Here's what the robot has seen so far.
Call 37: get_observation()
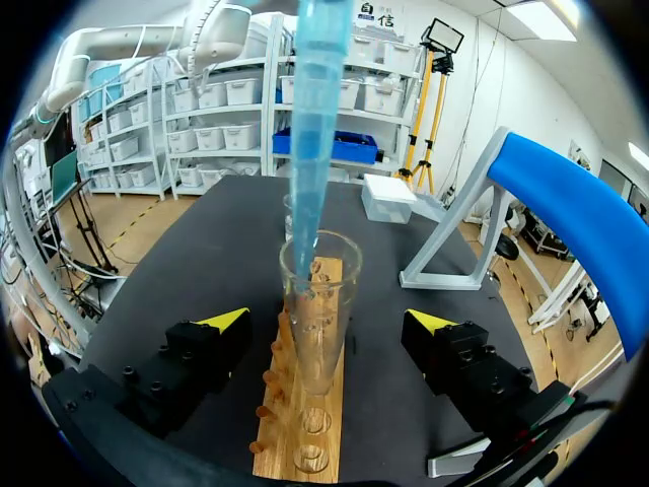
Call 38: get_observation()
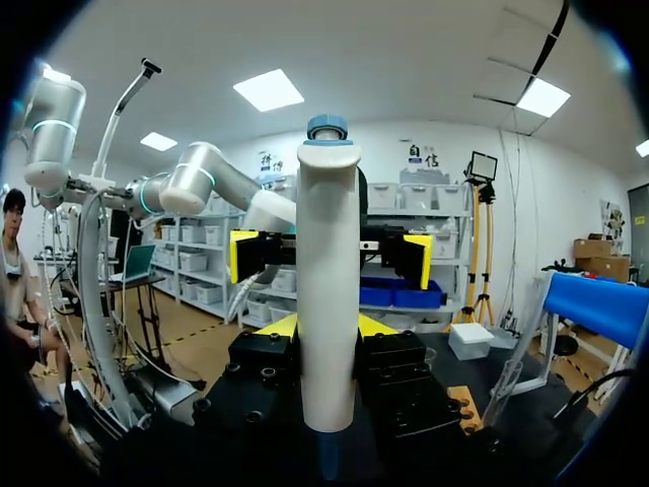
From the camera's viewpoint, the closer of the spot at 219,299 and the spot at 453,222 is the spot at 453,222.
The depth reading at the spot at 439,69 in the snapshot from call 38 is 51 in.
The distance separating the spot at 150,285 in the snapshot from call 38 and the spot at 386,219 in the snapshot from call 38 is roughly 88 in.
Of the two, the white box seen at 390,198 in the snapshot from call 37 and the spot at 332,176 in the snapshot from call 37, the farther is the spot at 332,176 in the snapshot from call 37.
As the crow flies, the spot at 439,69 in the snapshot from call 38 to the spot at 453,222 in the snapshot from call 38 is 56 in.
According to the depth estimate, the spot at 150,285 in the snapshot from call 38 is 44 in from the camera.
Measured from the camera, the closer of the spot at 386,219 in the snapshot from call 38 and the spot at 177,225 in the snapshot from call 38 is the spot at 386,219 in the snapshot from call 38.
